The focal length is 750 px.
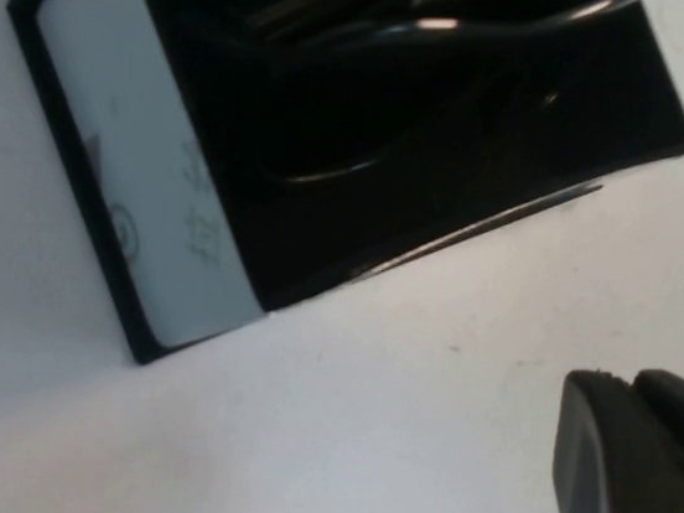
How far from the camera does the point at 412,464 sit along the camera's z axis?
0.143 metres

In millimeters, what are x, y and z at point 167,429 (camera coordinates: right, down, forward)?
(-28, 28, 120)

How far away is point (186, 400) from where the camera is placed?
123 mm

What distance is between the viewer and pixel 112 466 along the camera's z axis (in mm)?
115

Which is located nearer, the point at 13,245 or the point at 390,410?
the point at 13,245

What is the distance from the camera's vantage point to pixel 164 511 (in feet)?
0.381

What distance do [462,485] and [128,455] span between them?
2.67 inches

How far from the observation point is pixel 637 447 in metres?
0.084

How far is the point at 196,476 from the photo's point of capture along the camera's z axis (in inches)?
4.73

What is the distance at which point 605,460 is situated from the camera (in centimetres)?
8.1

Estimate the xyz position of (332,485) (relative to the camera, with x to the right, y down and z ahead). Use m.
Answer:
(-0.002, 0.041, 0.132)

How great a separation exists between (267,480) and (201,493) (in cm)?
1.2

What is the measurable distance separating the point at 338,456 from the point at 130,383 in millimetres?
40

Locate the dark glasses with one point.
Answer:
[441, 13]

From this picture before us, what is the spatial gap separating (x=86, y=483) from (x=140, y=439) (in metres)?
0.010

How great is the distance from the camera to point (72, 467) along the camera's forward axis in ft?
0.368
